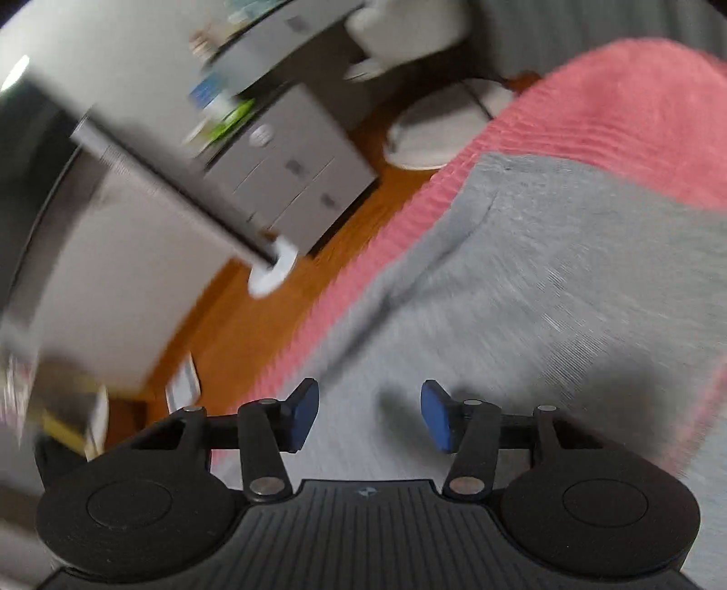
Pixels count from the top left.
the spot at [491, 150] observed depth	277 millimeters
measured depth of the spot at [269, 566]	39 millimeters
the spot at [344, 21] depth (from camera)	856 millimeters
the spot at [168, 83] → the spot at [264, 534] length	1454 millimeters
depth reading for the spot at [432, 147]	1116 millimeters
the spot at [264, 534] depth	45 millimeters
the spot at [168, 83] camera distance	913 millimeters
